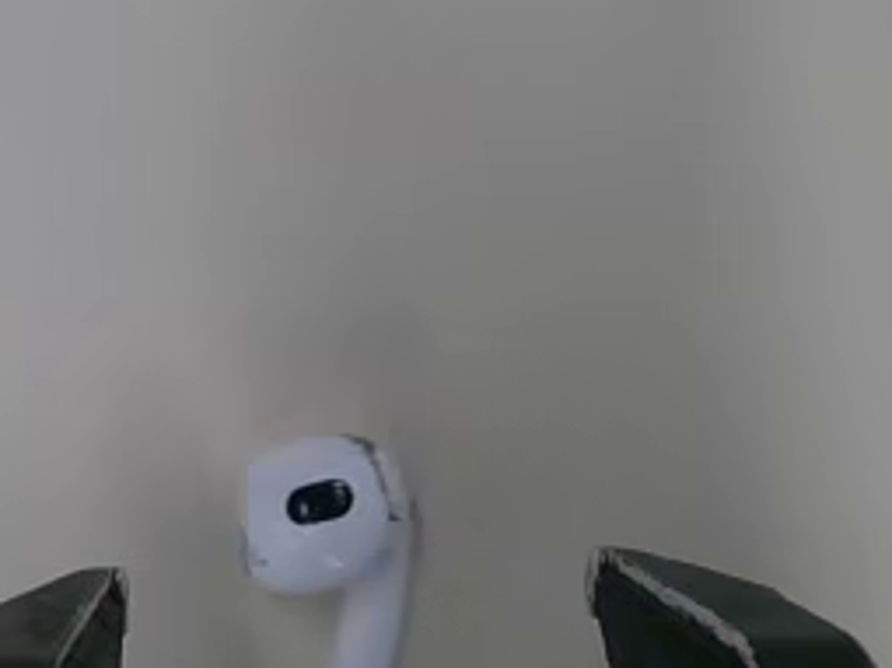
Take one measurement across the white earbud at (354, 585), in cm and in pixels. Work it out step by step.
Physical size: about 1.4 cm
Edge pixels: (264, 585), (407, 585)
Size in pixels = 407 - 264 = 143 px
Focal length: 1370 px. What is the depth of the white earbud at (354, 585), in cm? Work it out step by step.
Distance from the camera = focal length * physical size / size in pixels = 1370 * 1.4 / 143 = 13.4 cm
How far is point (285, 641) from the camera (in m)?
0.130
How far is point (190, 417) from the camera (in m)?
0.126
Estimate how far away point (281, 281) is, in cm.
12.4
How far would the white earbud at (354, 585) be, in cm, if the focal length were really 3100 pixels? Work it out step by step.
Distance from the camera = focal length * physical size / size in pixels = 3100 * 1.4 / 143 = 30.3 cm
